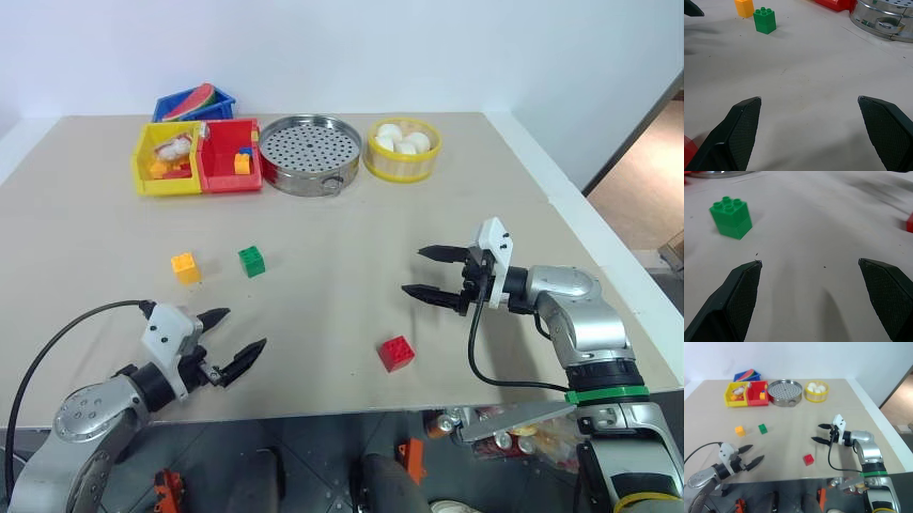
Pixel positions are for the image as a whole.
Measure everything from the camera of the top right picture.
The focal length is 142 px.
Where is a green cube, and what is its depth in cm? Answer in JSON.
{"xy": [764, 21], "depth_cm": 27.5}
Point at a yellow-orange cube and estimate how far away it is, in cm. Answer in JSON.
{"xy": [744, 7], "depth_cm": 32.5}
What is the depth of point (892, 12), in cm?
28.4
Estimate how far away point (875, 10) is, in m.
0.299
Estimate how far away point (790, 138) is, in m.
0.137
